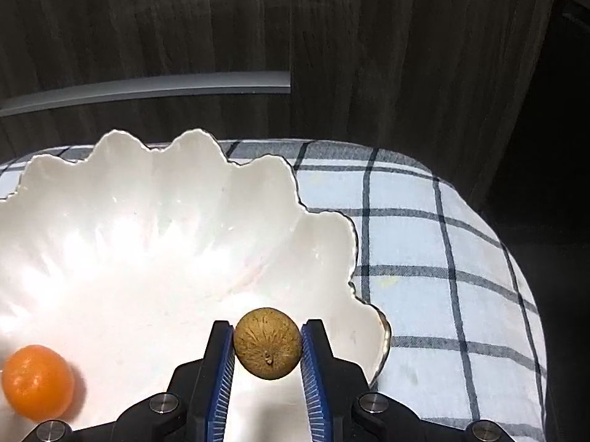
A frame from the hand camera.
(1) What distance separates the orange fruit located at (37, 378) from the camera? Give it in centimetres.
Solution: 16.2
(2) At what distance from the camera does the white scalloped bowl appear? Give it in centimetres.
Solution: 25.8
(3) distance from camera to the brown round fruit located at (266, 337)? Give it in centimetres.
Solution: 10.8
